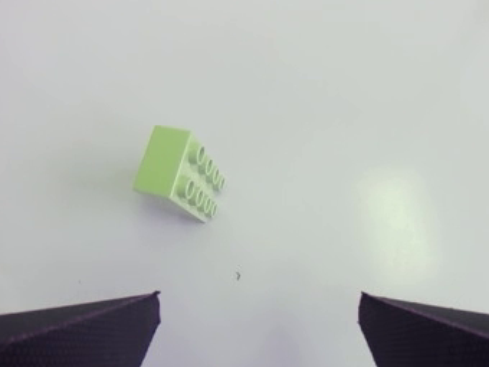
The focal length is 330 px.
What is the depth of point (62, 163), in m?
0.21
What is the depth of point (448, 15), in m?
0.21
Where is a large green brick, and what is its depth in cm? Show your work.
Location: (179, 176)
Endpoints: (171, 200), (198, 141)
Apparent size = sqrt((198 - 171)^2 + (200 - 141)^2) = 65 px
Physical size ≈ 2.8 cm
Distance = focal length * physical size / apparent size = 330 * 2.8 / 65 = 14.2 cm
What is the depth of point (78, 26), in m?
0.23
